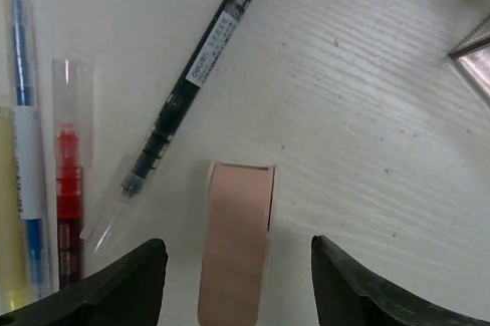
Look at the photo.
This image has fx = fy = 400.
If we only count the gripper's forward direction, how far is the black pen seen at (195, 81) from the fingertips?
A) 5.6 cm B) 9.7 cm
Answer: A
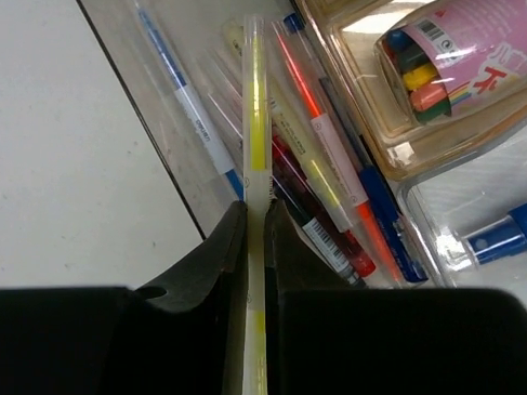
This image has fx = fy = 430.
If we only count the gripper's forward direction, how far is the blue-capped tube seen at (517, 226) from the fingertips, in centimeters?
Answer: 1.3 cm
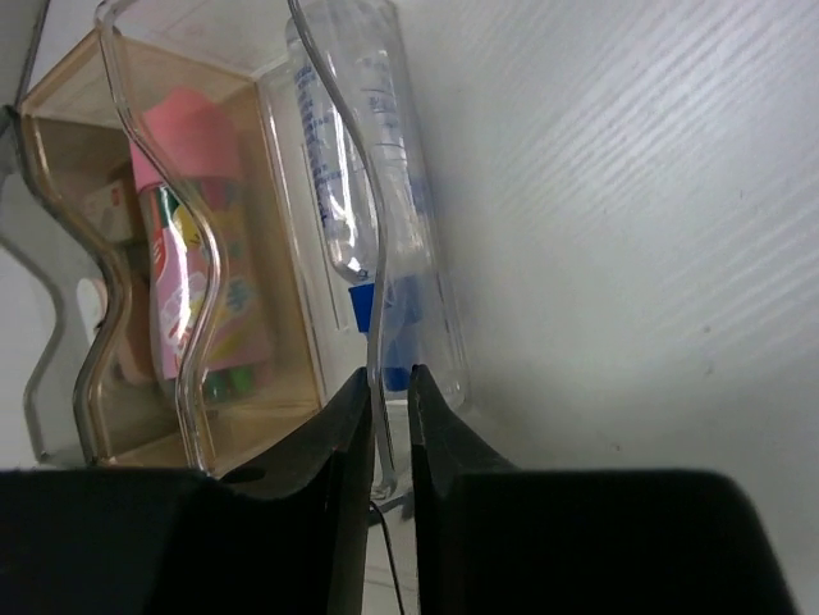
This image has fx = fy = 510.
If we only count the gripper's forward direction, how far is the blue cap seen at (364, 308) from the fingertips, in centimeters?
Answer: 2.5 cm
